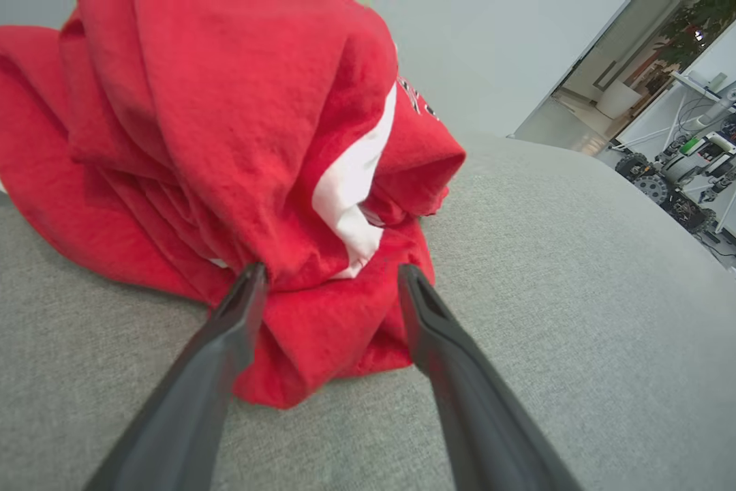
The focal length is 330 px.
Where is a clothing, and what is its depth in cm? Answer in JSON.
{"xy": [203, 130], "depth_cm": 9.6}
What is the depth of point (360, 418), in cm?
14.7
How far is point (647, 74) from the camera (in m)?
3.17
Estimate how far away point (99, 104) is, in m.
0.12
